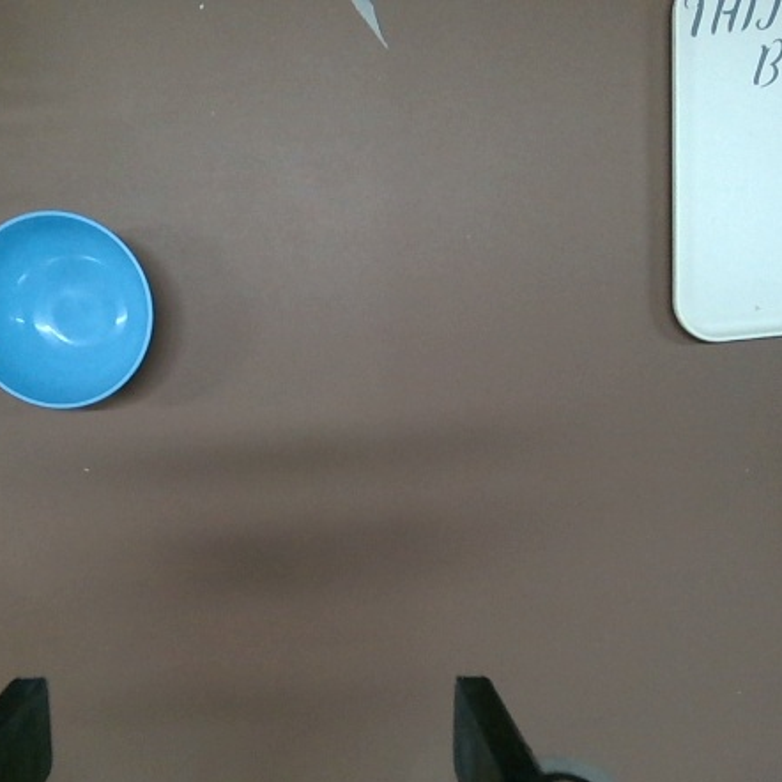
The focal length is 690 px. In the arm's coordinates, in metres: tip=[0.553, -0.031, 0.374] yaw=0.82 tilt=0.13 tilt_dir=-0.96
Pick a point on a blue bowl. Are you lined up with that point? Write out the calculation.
Blue bowl: at (57, 310)
Where the gripper would land: (297, 409)
Offset right in the image ≈ -0.178 m
Offset up in the image ≈ 0.080 m
Image right, in the arm's axes = (cos(yaw), sin(yaw)) = (cos(0.82), sin(0.82)) = (0.682, 0.731)
Image up, in the arm's axes = (-sin(yaw), cos(yaw)) = (-0.731, 0.682)
Move = offset right × image right + offset up × image up = -0.178 × (0.682, 0.731) + 0.080 × (-0.731, 0.682) = (-0.180, -0.076) m
New position = tip + move = (0.553, -0.031) + (-0.180, -0.076) = (0.373, -0.107) m
Distance to move = √((-0.180)² + (-0.076)²) = 0.195 m
Lined up (within 0.02 m)? 0.195 ≥ 0.02, so no
